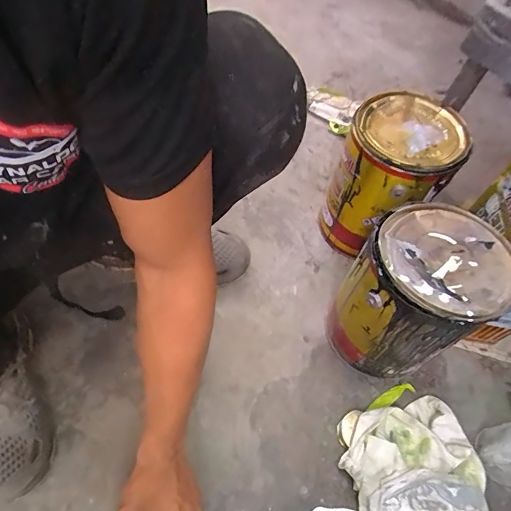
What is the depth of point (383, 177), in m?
0.527
